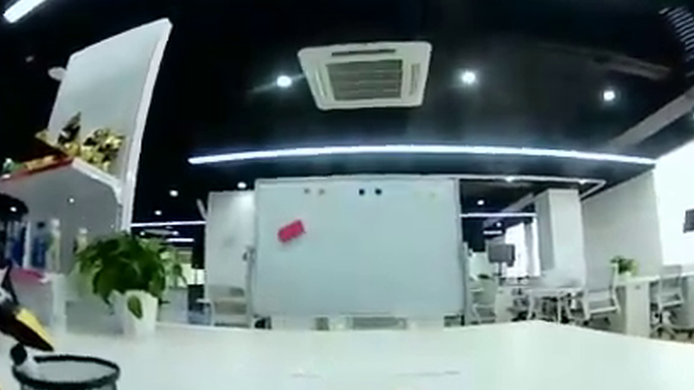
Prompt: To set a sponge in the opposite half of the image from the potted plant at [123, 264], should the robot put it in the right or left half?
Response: right

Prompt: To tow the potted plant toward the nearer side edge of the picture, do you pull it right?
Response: no

